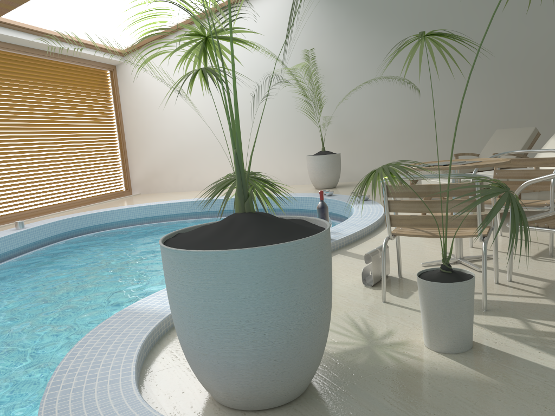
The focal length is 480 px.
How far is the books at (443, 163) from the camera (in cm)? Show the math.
Edges: (424, 163), (465, 161)
Actual size ≈ 28.5 cm
Apparent size = √((465 − 424)² + (163 − 161)²) = 41 px
Depth = focal length × actual size ÷ apparent size = 480 × 28.5 ÷ 41 = 333.7 cm
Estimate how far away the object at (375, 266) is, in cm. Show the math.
Edges: (376, 247), (376, 283)
Actual size ≈ 23.7 cm
Apparent size = 283 − 247 = 36 px
Depth = focal length × actual size ÷ apparent size = 480 × 23.7 ÷ 36 = 316.0 cm
